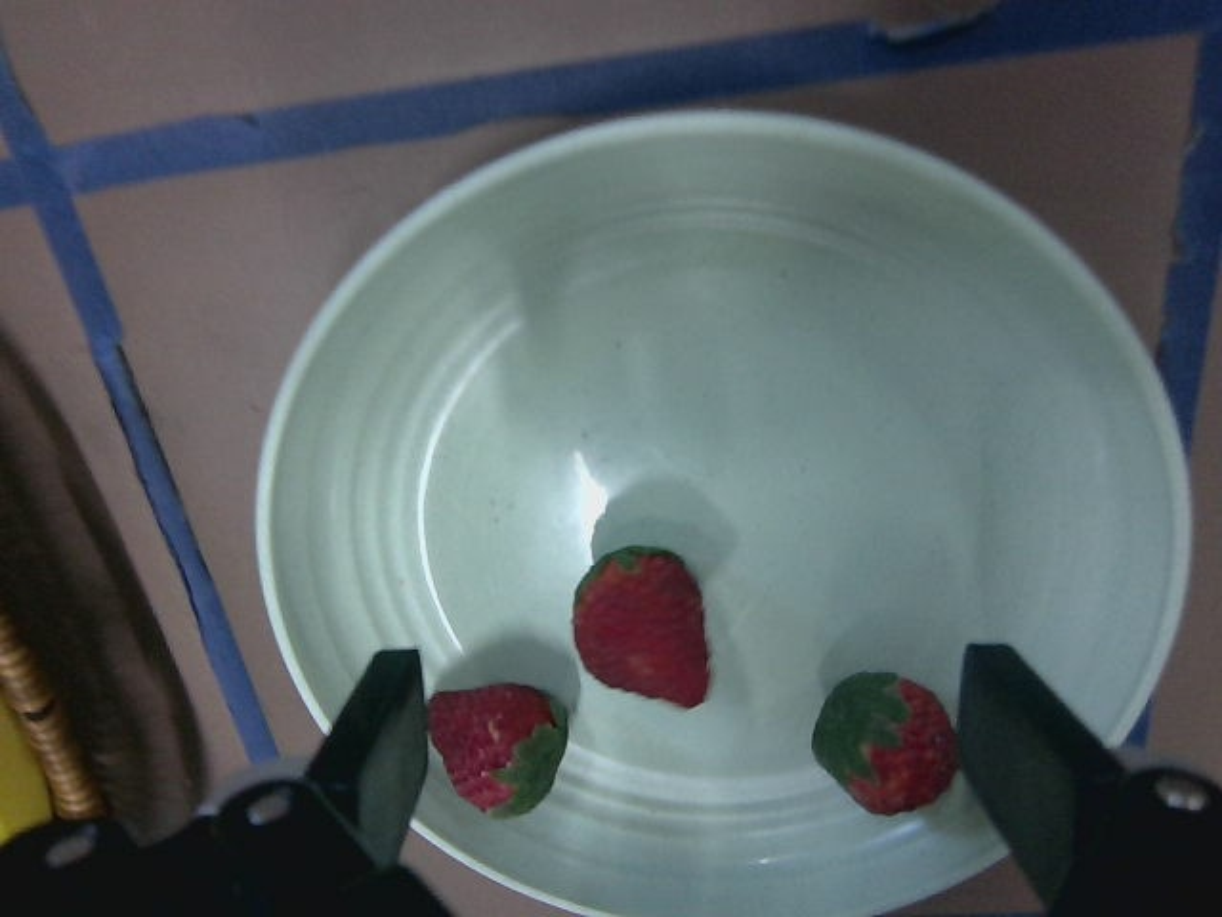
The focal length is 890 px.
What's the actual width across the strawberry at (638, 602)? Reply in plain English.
That'd be about 30 millimeters.
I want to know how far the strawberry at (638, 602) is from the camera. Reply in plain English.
I'd estimate 198 millimeters.
